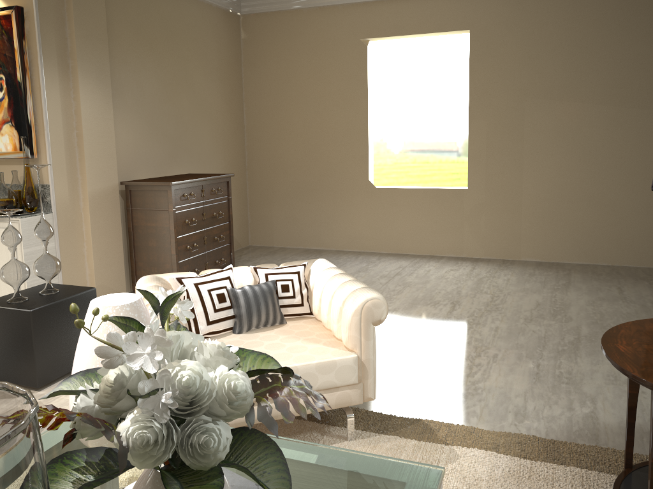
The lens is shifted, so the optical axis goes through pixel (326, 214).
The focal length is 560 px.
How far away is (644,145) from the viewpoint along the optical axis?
4380mm

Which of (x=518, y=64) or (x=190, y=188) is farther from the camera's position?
(x=518, y=64)

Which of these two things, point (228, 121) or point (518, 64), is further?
point (228, 121)

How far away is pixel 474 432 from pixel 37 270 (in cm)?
205

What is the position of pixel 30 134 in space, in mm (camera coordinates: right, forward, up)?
(-1754, 3351, 477)

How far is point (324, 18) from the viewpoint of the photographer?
5146mm

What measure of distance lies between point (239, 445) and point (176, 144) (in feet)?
12.3

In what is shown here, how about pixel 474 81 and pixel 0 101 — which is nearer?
pixel 0 101

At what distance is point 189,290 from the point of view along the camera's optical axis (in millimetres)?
2095

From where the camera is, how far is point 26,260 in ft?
10.7

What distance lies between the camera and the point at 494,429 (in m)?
2.10

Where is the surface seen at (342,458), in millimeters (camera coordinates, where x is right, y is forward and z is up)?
(207, 7201, -3114)

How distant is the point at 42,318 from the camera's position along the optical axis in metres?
2.49

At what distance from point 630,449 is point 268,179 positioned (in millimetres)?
4263

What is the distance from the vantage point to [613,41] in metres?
4.35

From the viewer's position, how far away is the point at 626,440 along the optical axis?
173 cm

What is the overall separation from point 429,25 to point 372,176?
55.8 inches

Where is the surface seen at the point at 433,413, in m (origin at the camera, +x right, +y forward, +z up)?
(0.42, 2.23, -0.79)

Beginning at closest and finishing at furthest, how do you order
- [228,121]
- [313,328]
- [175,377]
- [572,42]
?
[175,377], [313,328], [572,42], [228,121]

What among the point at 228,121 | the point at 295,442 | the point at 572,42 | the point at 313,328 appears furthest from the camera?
the point at 295,442

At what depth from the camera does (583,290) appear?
3894mm

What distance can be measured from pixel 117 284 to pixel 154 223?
494 millimetres

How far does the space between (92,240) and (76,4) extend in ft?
4.85
